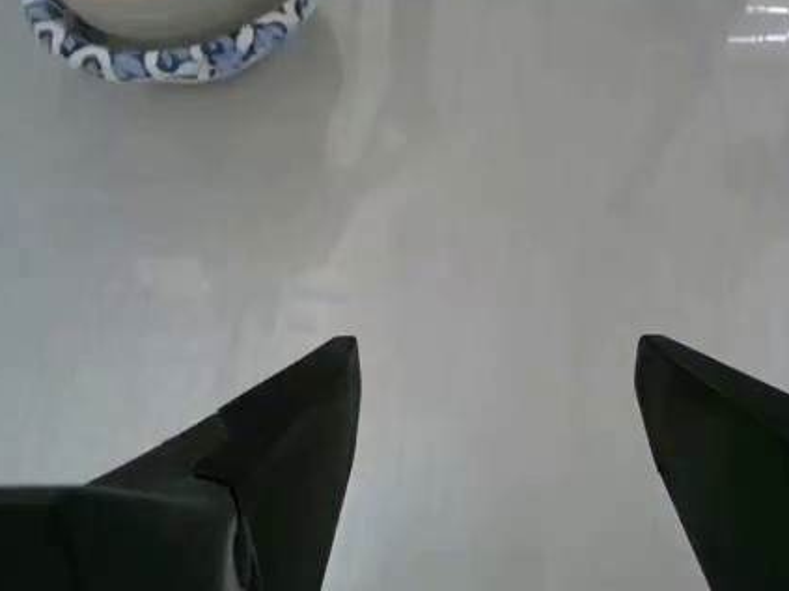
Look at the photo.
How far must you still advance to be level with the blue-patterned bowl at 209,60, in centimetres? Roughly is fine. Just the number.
31

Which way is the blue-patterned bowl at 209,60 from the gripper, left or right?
left

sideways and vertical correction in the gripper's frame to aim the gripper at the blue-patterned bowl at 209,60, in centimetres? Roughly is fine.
16 to the left / 5 up

